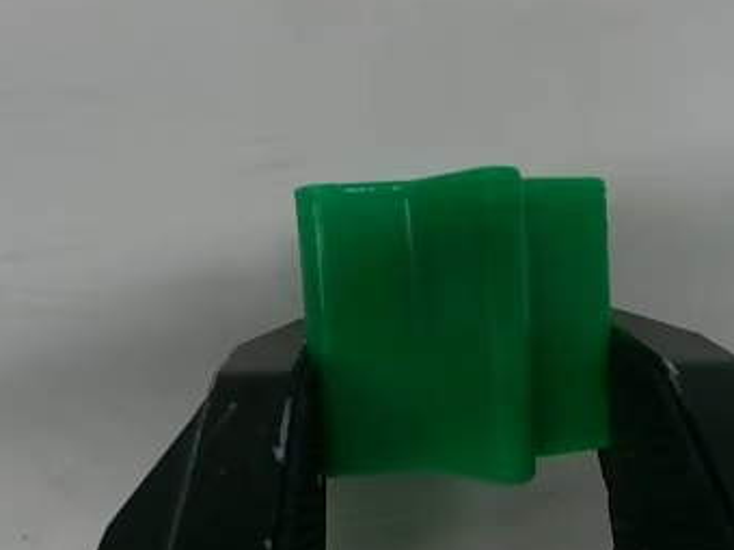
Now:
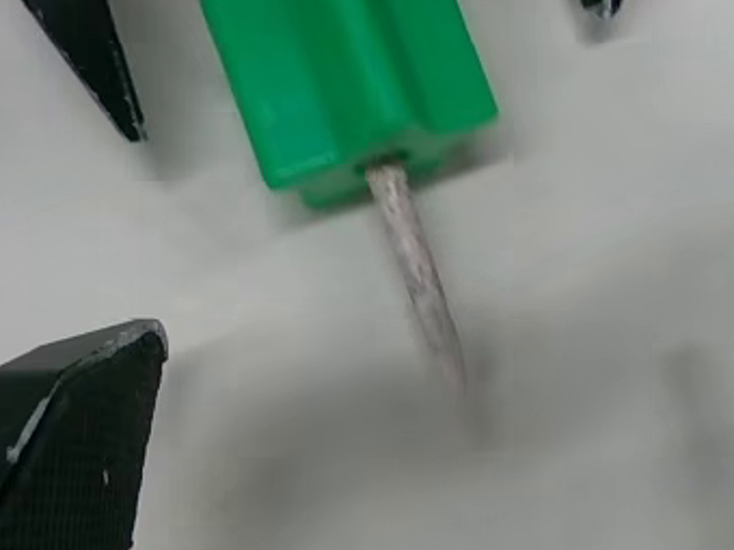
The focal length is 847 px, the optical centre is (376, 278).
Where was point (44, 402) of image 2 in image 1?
on the gripper
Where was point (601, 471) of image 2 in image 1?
hidden
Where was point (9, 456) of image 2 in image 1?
on the gripper
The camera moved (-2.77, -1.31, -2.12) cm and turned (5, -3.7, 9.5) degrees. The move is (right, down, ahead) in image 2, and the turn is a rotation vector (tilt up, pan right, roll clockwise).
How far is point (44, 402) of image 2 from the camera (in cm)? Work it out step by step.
In image 1: it moves with the camera, so can't triangulate
Depth by eye ≈ 7.1 cm
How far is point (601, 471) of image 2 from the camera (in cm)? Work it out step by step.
In image 1: hidden, so can't triangulate
Depth by eye ≈ 12.2 cm
